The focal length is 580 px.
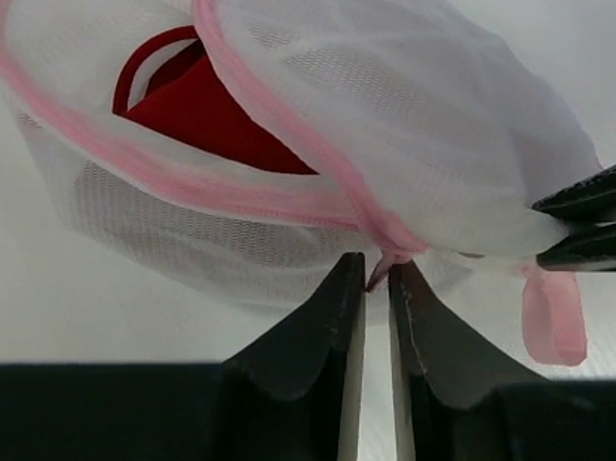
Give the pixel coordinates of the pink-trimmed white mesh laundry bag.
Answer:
(394, 104)

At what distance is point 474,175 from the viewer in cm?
13.2

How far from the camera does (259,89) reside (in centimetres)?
13.1

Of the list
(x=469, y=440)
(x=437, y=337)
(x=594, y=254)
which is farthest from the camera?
(x=594, y=254)

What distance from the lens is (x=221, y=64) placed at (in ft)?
0.444

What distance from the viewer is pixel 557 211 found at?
0.429 feet

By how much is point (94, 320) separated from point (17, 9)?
0.119 meters

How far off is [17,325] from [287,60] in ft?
0.521

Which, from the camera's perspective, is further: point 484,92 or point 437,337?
point 484,92

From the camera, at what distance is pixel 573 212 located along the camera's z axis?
0.128m

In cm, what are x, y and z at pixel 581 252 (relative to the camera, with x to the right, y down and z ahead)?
(6.2, 0.5, 12.6)

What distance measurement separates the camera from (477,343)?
8.7cm

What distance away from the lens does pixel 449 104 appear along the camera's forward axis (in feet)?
0.470

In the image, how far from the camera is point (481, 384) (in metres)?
0.069

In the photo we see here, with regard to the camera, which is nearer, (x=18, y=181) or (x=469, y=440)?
(x=469, y=440)

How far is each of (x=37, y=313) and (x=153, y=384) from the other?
0.218 m

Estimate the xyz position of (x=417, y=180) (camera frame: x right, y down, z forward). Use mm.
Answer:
(24, -11, 127)

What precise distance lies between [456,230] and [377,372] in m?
0.127
